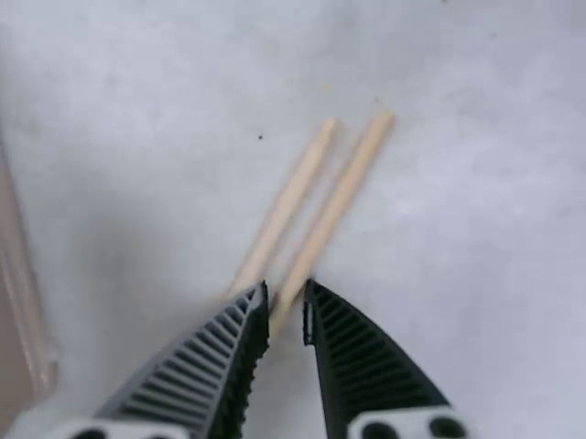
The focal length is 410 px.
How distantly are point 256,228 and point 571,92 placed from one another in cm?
9.1

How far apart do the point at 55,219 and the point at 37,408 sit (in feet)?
0.27

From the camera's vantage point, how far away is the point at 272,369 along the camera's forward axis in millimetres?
147

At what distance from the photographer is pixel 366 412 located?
0.08m

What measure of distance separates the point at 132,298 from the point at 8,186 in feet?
0.16

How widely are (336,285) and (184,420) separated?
6.3 centimetres

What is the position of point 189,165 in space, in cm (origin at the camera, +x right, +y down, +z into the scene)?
(-2.9, -1.5, 11.7)

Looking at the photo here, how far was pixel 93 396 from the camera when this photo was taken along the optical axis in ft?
0.50

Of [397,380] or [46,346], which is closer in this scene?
[397,380]

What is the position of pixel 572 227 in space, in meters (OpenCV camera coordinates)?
(0.080, 0.002, 0.119)

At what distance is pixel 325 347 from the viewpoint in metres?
0.10

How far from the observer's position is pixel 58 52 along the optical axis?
10.7cm

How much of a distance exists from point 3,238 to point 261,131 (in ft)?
0.27

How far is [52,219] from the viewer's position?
126 millimetres

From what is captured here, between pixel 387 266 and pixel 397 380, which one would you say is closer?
pixel 397 380

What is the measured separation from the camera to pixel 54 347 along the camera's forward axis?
0.14 metres

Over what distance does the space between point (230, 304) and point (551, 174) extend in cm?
9.5

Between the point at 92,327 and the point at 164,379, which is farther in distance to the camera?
the point at 92,327

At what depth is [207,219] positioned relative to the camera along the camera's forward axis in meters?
0.12

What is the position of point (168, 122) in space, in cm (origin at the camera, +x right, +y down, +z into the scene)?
(-3.4, -2.7, 11.3)

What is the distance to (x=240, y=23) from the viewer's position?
0.335 feet
